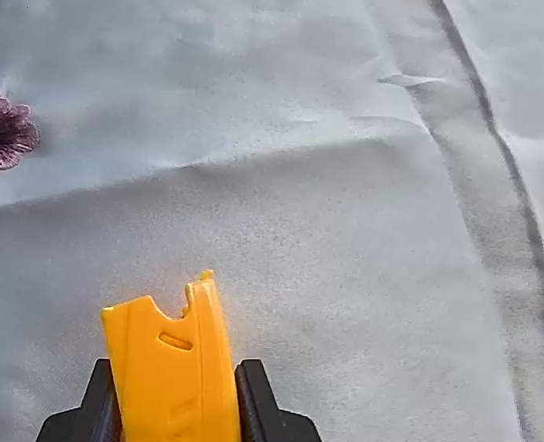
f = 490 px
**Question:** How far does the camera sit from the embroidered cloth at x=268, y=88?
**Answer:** Roughly 162 millimetres.

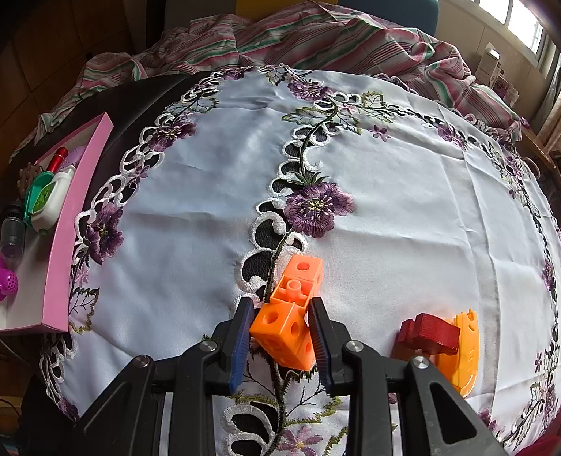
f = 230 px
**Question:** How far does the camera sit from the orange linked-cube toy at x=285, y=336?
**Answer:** Roughly 95 millimetres.

